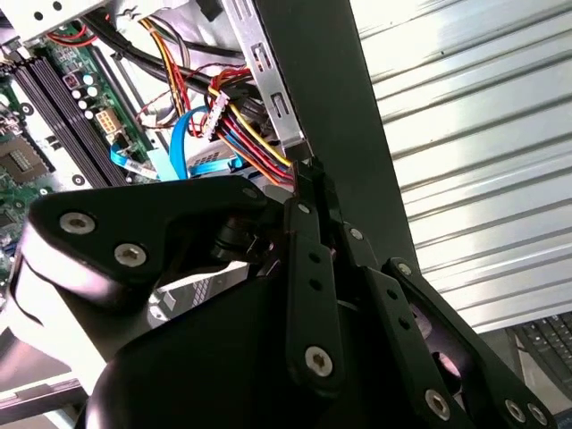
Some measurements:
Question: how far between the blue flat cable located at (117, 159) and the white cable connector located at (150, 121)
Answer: 5.1 cm

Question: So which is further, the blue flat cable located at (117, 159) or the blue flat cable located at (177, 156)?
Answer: the blue flat cable located at (117, 159)

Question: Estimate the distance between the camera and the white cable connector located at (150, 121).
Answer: 31.7 cm

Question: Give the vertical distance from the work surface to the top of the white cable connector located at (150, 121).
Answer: 2.8 cm

